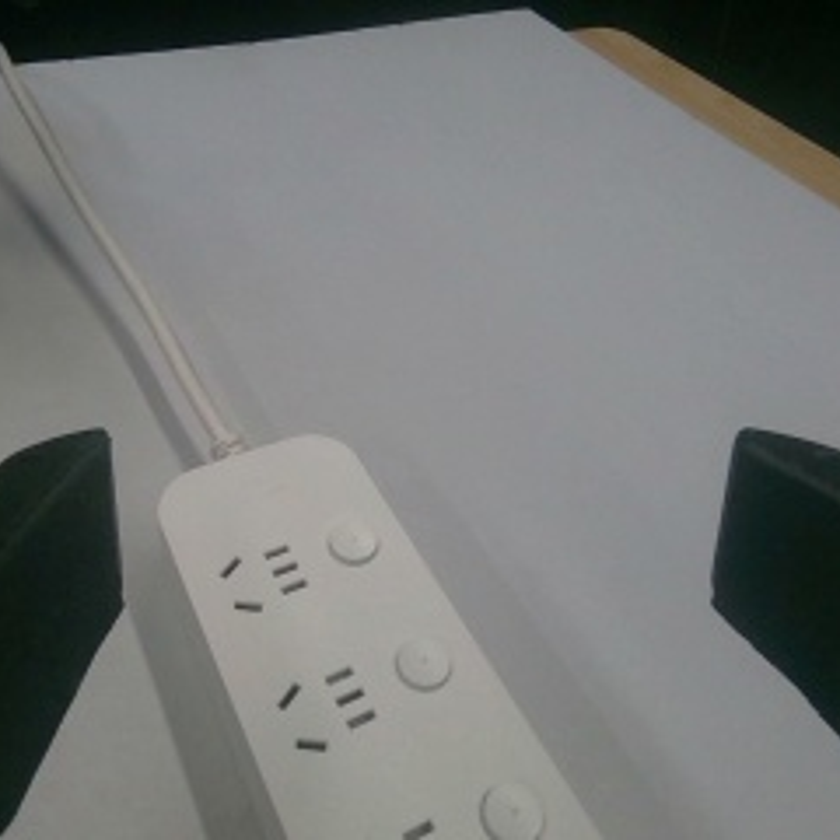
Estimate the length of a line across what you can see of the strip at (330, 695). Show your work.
Physical span ≈ 6.9 cm
Edge pixels: (244, 751), (455, 614)
Apparent span = sqrt((455 - 244)^2 + (751 - 614)^2) = 252 px
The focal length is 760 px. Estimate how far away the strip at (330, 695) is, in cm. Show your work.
Depth = focal length * physical span / apparent span = 760 * 6.9 / 252 = 20.8 cm
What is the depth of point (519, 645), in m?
0.25
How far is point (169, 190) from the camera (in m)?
0.41
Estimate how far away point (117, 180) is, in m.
0.41
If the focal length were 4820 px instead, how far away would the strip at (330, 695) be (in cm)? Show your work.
Depth = focal length * physical span / apparent span = 4820 * 6.9 / 252 = 132.0 cm
